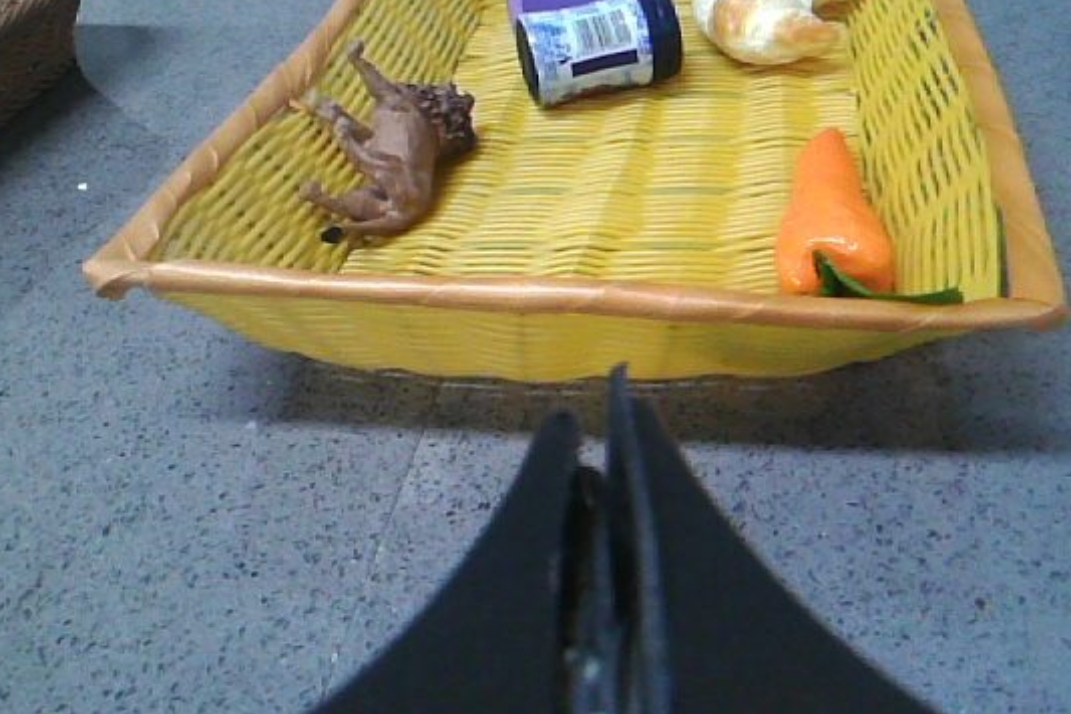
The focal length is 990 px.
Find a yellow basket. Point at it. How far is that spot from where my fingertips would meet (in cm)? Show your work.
Where the fingertips would meet: pixel (607, 483), depth ~ 11.7 cm
Yellow basket: pixel (599, 236), depth ~ 41.1 cm
Ahead = object depth - fingertip depth = 41.1 - 11.7 = 29.4 cm
Right of the fingertips ~ 0.4 cm
Down from the fingertips ~ -2.2 cm
Total distance = sqrt(ahead**2 + right**2 + down**2) = sqrt(29.4**2 + 0.4**2 + (-2.2)**2) = 29.5 cm
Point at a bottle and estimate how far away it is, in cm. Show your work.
Pixel: (613, 43)
Opposite edges: (520, 63), (677, 28)
Size in pixels = sqrt((677 - 520)**2 + (63 - 28)**2) = 161 px
Real size ~ 8.0 cm
Distance = focal length * real size / size in pixels = 990 * 8.0 / 161 = 49.2 cm
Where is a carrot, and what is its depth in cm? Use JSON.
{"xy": [832, 220], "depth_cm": 34.4}
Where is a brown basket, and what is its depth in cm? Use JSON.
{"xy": [7, 15], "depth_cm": 50.6}
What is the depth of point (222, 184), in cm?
36.9
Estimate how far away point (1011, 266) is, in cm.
29.7
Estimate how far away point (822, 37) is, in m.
0.501
